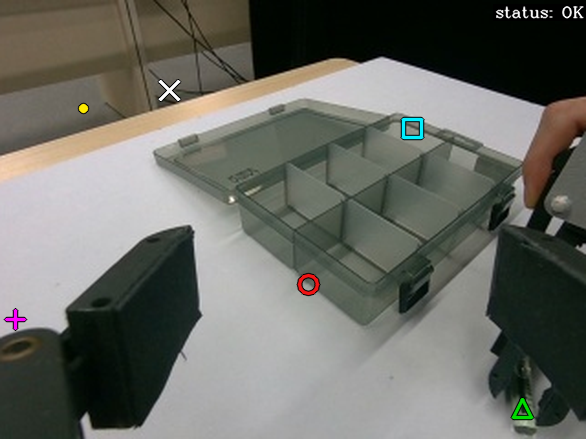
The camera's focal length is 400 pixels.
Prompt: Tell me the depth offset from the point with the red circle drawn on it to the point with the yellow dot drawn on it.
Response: 1.868 meters

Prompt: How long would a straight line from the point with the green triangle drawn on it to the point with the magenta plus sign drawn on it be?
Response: 0.293 meters

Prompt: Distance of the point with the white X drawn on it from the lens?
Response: 2.195 meters

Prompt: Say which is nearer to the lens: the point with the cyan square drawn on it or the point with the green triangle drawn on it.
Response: The point with the green triangle drawn on it

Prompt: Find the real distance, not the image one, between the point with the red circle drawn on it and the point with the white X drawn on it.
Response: 2.177 meters

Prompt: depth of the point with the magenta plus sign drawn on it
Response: 0.248 meters

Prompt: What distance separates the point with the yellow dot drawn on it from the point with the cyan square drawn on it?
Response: 2.207 meters

